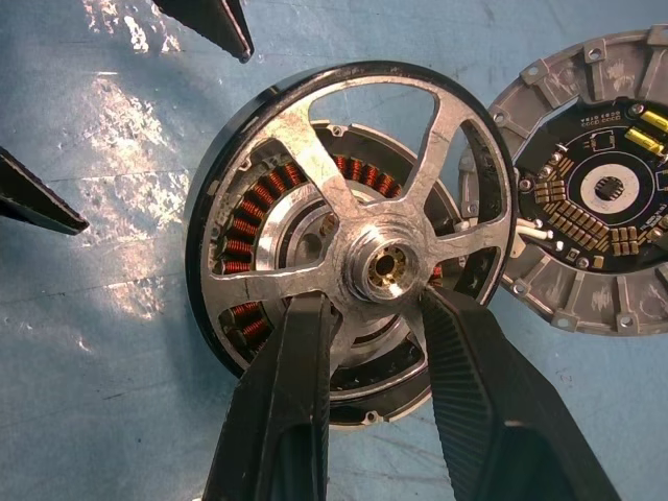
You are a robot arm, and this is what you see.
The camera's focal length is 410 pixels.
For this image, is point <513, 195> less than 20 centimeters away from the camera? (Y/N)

Y

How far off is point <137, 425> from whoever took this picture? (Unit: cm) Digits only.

13

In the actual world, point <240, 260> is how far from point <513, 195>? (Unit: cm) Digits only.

8

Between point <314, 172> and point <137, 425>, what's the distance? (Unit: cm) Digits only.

11

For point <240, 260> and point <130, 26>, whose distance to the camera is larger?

point <130, 26>

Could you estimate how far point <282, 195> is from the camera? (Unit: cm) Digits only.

10

